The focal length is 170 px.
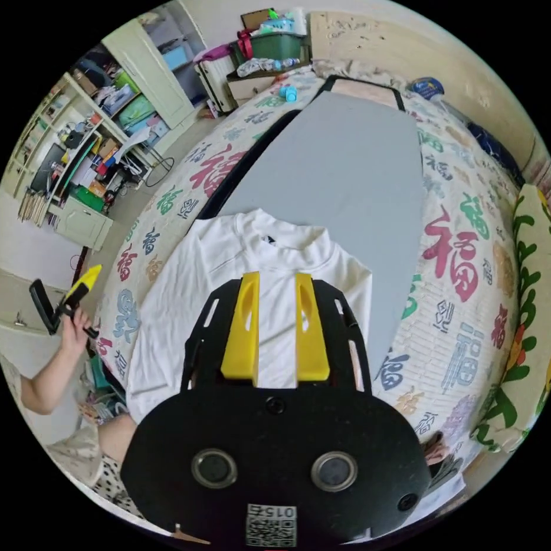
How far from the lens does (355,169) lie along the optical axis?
0.39m

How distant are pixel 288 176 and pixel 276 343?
42.7cm

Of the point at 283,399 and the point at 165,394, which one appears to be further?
the point at 165,394

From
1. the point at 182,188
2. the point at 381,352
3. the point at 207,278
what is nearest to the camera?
the point at 381,352

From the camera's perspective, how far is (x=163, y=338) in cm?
37.9

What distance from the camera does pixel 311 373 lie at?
0.06 m

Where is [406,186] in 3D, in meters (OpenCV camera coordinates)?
(0.374, -0.259, 0.351)

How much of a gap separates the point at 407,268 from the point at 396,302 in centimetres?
8.7

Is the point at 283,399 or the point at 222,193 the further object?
the point at 222,193

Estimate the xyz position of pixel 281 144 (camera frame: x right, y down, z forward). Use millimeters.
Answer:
(18, -438, 465)

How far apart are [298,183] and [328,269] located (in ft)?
0.82

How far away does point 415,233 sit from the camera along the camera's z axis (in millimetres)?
324

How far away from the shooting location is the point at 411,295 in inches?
11.85

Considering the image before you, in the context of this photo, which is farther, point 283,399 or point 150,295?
point 150,295

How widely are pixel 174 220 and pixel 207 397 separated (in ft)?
1.94

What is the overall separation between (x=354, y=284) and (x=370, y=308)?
0.218ft

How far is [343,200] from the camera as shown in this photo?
0.38 meters

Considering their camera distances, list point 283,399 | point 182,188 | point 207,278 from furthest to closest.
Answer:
point 182,188 > point 207,278 > point 283,399

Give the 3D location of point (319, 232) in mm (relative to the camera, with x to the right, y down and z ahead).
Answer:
(95, -95, 349)

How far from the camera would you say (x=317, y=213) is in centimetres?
37.9

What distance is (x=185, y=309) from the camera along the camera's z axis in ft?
1.26

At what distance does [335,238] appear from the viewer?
14.05 inches

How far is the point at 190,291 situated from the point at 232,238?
0.17 m
